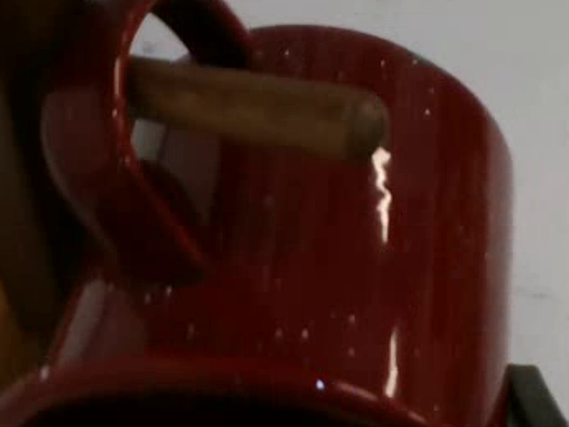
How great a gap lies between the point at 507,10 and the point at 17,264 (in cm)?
22.1

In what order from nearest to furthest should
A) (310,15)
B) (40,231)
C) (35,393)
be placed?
(35,393)
(40,231)
(310,15)

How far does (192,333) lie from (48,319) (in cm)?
13.2

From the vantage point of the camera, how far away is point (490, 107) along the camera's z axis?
13.74 inches

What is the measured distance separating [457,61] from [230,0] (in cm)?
8.4

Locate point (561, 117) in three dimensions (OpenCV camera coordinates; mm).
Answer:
(97, -33, 349)

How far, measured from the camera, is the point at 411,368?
0.447 ft

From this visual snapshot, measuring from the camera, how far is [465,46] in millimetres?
361

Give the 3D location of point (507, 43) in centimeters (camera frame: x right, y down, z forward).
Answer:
(8.1, -6.2, 36.3)

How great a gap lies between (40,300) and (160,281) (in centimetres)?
11.0

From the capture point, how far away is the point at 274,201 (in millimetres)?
151

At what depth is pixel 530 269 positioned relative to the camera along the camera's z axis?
1.049 feet

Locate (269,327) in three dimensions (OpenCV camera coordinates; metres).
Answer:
(-0.002, 0.015, 0.133)

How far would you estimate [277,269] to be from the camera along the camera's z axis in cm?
14.1

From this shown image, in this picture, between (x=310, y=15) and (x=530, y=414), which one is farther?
(x=310, y=15)

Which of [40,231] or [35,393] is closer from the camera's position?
[35,393]

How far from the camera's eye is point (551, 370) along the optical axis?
30.4 cm

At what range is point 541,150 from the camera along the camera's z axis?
342 millimetres

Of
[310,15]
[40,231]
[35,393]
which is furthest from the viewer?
[310,15]

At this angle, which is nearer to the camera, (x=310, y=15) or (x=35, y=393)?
(x=35, y=393)

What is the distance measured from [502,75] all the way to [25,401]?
0.252m

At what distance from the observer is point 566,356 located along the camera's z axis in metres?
0.307

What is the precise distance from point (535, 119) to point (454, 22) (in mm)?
48
